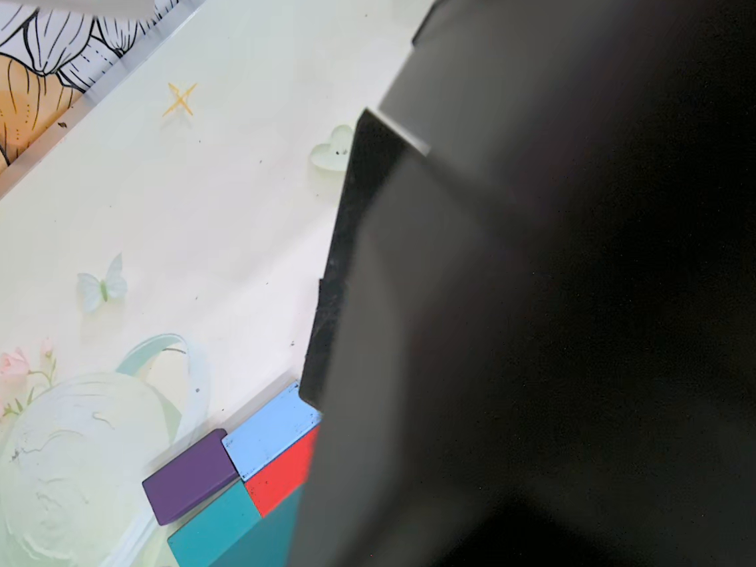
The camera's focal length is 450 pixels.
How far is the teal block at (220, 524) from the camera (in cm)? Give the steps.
Actual span ≈ 5.9 cm
Edges: (177, 561), (250, 500)
Span in the image = √((250 - 177)² + (561 - 500)²) = 95 px
Depth = focal length · actual span / span in the image = 450 · 5.9 / 95 = 27.9 cm
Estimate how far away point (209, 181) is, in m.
0.334
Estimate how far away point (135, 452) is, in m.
0.313
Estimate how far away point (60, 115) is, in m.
0.389
